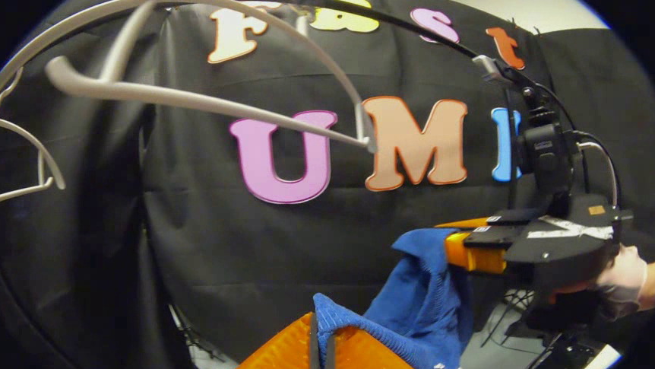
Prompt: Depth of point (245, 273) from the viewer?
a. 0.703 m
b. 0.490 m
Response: a.

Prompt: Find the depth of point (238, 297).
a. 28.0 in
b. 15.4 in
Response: a.

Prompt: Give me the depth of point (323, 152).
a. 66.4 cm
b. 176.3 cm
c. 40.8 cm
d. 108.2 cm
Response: a.

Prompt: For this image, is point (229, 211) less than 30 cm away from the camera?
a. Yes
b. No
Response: b.

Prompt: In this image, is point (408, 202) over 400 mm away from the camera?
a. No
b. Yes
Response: b.

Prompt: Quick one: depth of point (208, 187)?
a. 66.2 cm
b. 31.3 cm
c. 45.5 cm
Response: a.

